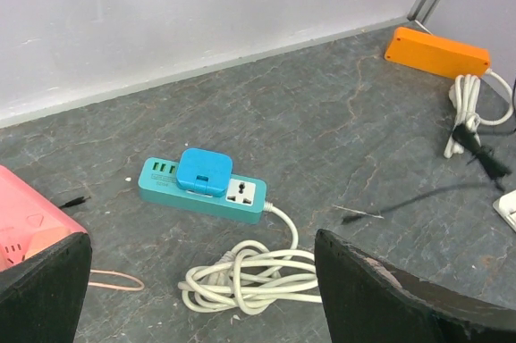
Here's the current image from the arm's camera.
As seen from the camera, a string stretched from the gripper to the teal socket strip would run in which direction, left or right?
Right
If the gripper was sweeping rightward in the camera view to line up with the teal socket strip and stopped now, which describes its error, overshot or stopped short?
Stopped short
